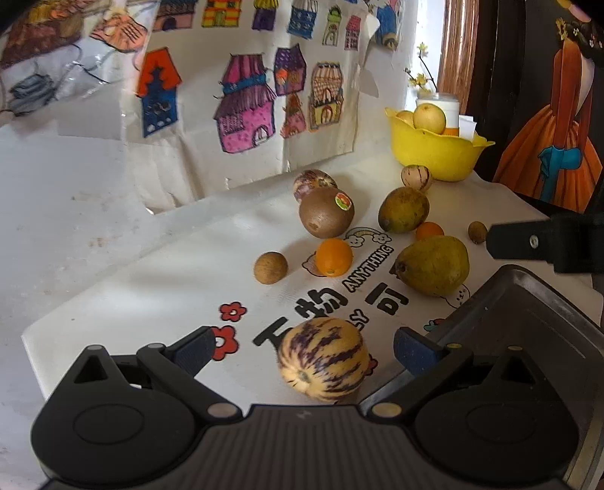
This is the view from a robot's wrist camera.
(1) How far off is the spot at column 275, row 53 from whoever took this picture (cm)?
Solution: 25 cm from the camera.
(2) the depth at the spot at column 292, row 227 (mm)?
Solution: 314 mm or so.
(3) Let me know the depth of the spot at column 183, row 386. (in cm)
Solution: About 7 cm.
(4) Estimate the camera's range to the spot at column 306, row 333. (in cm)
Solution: The camera is 15 cm from the spot at column 306, row 333.
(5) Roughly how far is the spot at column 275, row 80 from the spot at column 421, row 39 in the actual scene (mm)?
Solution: approx 435 mm
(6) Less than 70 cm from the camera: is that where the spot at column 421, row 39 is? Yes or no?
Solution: Yes
